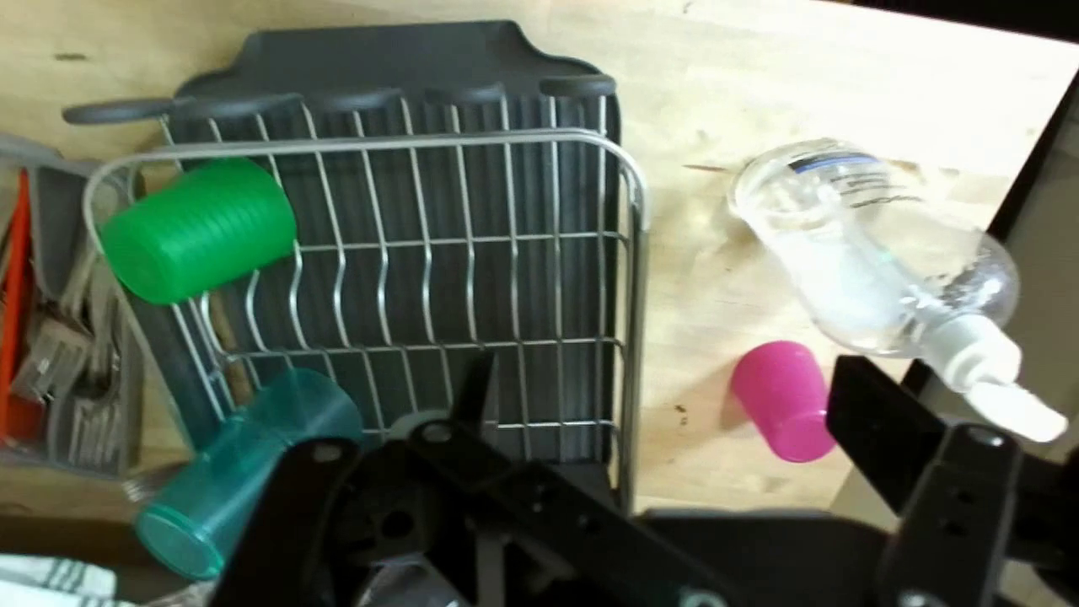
How about the green cup near (212, 226), does it exceed 12 cm across?
A. No B. Yes
A. No

Which is further into the scene, the bottle near (904, 276) or the pink cup near (777, 380)?
A. the bottle B. the pink cup
B. the pink cup

I'd like the distance from the camera to the dish rack near (451, 167).
A. 4.6 cm B. 9.5 cm C. 41.1 cm D. 19.8 cm
C. 41.1 cm

Distance, the pink cup near (777, 380) to the bottle near (904, 276)?
A. 21.7 cm B. 66.1 cm C. 37.9 cm D. 115.4 cm
A. 21.7 cm

Estimate the camera's range to the green cup near (212, 226).
A. 12.4 cm B. 60.3 cm C. 35.6 cm D. 21.0 cm
C. 35.6 cm

